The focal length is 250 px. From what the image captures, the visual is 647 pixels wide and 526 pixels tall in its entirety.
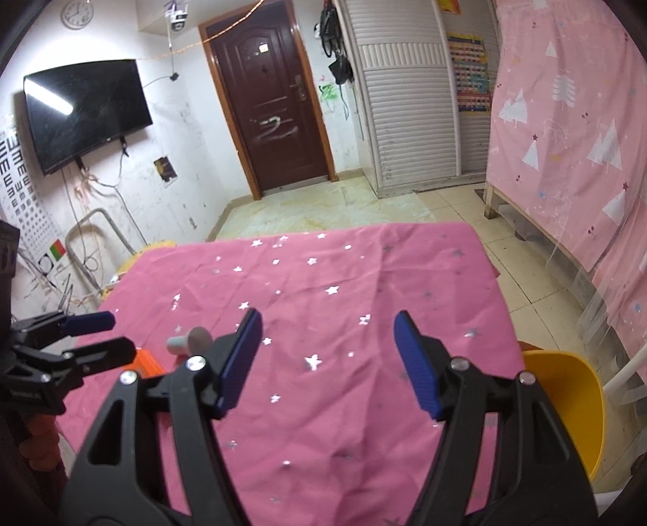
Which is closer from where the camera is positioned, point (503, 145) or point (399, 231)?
point (399, 231)

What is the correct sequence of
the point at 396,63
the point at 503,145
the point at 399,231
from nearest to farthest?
1. the point at 399,231
2. the point at 503,145
3. the point at 396,63

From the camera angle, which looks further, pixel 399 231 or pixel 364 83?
pixel 364 83

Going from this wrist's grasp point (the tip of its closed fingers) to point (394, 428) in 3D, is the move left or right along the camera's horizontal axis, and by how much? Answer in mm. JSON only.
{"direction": "right", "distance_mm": 41}

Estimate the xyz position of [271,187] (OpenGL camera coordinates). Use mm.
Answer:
(-597, 716, -2544)

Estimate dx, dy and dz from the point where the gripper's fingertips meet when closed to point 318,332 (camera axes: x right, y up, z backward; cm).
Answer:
(-0.9, -2.8, -7.4)

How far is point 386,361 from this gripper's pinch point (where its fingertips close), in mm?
70

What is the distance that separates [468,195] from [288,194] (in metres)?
1.705

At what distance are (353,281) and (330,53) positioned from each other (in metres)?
1.893

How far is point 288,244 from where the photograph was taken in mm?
317

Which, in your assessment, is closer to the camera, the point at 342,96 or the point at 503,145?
the point at 503,145

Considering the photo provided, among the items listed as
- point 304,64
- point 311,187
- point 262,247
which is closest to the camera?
point 262,247

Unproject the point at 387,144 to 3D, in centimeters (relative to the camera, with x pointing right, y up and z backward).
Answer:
(45.3, 83.0, -170.6)

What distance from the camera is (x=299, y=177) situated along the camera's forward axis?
2492 mm

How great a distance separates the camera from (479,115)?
1560 mm

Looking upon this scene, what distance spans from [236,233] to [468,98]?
2298 mm

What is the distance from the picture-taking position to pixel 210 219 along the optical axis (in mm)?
2094

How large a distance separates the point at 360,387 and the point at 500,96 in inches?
63.74

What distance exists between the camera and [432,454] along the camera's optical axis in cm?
10.4

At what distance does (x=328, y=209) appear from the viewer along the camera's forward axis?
2.023m

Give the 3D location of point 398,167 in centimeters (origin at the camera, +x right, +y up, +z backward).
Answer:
(55.7, 69.1, -182.1)

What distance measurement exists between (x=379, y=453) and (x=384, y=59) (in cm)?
193.7

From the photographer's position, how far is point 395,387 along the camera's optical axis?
14.9cm

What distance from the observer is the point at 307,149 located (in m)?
2.322

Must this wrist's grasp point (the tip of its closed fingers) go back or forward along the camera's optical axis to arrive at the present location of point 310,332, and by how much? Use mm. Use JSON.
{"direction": "forward", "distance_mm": 75}

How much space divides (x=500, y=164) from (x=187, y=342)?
1613 millimetres

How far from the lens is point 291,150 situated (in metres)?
2.318
